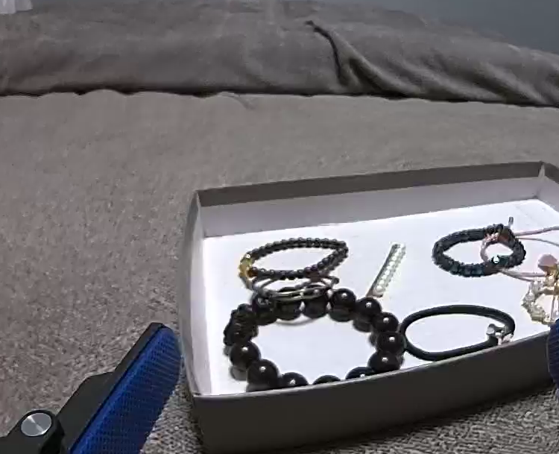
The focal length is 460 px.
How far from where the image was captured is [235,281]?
0.27 metres

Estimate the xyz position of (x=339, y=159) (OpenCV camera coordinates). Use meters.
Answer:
(0.060, -0.068, 0.457)

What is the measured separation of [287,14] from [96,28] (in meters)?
0.52

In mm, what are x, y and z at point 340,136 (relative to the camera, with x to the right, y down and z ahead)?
(71, -107, 532)

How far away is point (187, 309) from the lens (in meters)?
0.21

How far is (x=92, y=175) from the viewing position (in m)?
0.43

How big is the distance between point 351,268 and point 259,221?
0.08 meters

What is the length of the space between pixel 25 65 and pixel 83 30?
15.0cm

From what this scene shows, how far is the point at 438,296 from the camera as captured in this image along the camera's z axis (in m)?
0.25

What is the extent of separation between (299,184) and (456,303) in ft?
0.45

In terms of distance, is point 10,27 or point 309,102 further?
point 10,27

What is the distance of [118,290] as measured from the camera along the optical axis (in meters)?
0.26

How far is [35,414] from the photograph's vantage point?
0.249 feet

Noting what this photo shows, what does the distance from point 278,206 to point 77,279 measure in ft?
0.48

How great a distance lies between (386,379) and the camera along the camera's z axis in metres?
0.15

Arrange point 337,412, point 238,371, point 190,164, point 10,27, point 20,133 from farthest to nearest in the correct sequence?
1. point 10,27
2. point 20,133
3. point 190,164
4. point 238,371
5. point 337,412

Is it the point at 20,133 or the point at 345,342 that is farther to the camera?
the point at 20,133

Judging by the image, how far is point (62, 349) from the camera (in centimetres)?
21.5

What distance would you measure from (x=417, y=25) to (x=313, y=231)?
44.85 inches

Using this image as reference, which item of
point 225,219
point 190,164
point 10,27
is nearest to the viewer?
point 225,219

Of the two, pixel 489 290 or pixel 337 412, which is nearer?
pixel 337 412

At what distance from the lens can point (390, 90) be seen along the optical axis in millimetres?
727

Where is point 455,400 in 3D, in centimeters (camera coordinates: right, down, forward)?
(6.7, 7.1, 16.5)
